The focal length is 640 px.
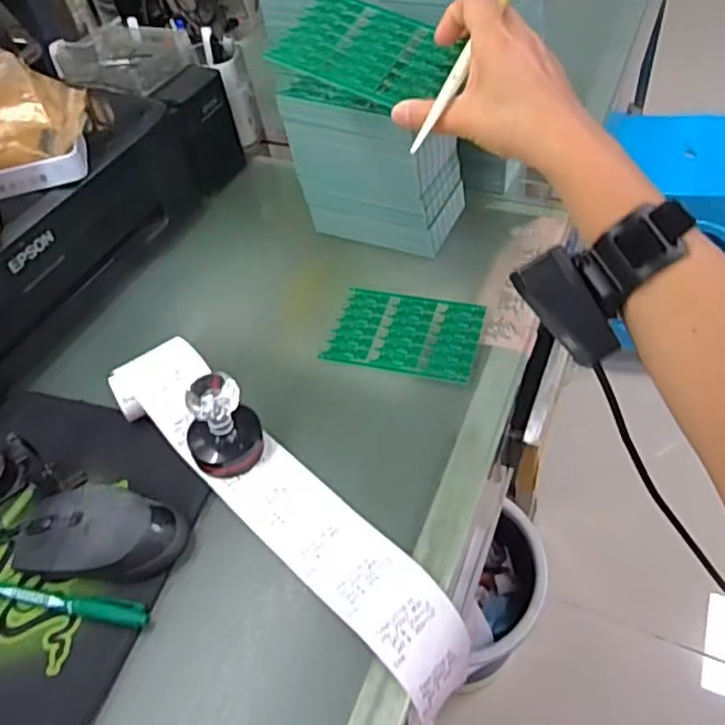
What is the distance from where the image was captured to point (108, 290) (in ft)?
2.008

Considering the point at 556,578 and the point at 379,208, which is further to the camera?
the point at 556,578

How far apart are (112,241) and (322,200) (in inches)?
7.74

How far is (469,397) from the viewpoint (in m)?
0.505

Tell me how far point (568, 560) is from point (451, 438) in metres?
0.802

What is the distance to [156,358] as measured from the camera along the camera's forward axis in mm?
513

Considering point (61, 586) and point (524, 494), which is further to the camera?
point (524, 494)

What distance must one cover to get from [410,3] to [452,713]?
3.755 feet

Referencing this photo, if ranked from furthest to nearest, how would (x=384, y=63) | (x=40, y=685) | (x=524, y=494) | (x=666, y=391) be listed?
(x=524, y=494) → (x=384, y=63) → (x=40, y=685) → (x=666, y=391)

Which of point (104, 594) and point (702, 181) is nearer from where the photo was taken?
point (104, 594)

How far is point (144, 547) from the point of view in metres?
0.429

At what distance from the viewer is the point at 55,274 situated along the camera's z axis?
555 millimetres

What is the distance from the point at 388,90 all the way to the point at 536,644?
3.434 ft

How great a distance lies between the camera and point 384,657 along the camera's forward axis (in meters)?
0.382

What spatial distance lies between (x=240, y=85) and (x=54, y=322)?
1.106ft

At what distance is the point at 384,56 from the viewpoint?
17.82 inches

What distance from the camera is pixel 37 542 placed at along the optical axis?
441mm

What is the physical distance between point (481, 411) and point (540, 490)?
756 millimetres

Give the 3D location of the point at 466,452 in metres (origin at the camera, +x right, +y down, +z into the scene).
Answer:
(0.078, 0.067, 0.477)

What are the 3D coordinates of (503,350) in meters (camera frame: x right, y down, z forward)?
(0.119, -0.010, 0.534)

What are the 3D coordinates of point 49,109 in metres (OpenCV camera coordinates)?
(-0.259, -0.210, 0.541)

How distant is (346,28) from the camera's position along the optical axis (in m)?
0.467

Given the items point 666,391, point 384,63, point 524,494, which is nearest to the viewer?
point 666,391
